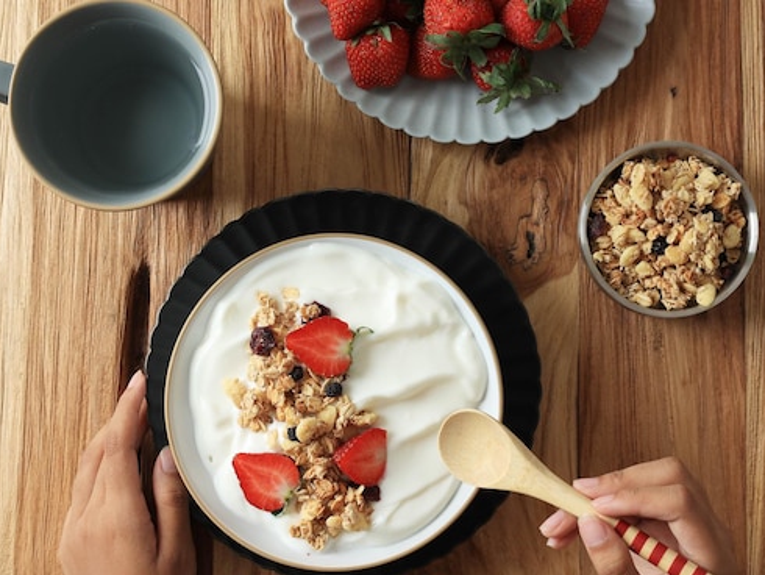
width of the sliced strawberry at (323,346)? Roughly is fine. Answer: 3 cm
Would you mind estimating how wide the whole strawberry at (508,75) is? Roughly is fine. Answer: 3 cm
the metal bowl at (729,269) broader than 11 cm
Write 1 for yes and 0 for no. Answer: 0
